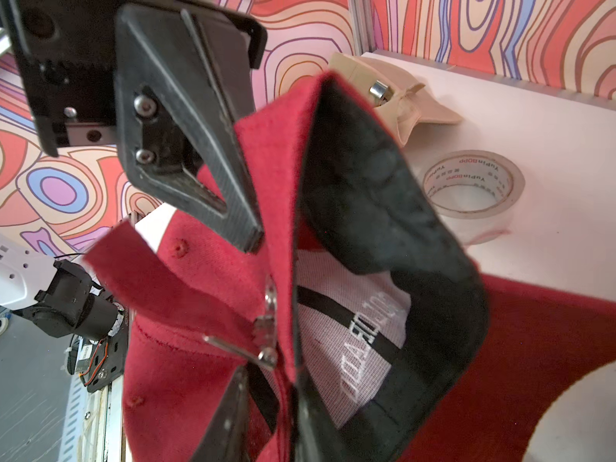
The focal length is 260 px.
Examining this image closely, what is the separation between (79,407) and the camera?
0.355m

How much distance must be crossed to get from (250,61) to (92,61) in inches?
3.03

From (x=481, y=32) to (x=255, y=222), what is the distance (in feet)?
1.889

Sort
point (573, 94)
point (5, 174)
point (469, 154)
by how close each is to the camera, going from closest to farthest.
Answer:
point (469, 154)
point (573, 94)
point (5, 174)

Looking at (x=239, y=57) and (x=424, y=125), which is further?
(x=424, y=125)

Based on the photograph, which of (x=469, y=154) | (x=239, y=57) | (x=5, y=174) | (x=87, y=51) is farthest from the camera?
(x=5, y=174)

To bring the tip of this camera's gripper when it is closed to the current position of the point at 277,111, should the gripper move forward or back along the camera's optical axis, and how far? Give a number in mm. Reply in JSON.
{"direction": "back", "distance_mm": 32}

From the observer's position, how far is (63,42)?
73mm

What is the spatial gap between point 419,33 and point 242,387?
68.4 centimetres

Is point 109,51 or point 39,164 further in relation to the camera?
point 39,164

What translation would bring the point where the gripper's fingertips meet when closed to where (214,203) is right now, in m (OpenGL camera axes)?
(-0.024, 0.060, -0.002)

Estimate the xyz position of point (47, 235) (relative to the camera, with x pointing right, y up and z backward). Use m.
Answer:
(-0.650, -0.011, -0.559)

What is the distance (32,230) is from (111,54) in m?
0.750

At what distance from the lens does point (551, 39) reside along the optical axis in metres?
0.407

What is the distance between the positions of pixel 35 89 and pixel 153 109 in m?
0.049

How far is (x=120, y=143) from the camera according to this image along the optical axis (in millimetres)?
105

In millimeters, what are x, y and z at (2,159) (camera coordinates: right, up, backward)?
(-623, 136, -443)

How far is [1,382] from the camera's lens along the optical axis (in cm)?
43.3

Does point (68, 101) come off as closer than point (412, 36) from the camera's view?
Yes

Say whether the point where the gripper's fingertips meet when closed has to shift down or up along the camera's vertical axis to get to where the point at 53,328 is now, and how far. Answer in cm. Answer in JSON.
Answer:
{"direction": "down", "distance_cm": 8.5}

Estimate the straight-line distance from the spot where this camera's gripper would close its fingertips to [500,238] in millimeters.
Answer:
322

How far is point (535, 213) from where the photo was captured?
1.072 feet

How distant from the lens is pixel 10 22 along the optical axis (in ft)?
0.230

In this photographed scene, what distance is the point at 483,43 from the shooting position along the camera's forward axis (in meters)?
0.477

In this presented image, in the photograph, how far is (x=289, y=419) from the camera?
0.071 m

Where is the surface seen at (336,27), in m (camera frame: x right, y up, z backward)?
(0.063, 0.454, -0.635)

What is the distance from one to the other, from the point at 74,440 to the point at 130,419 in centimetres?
39.5
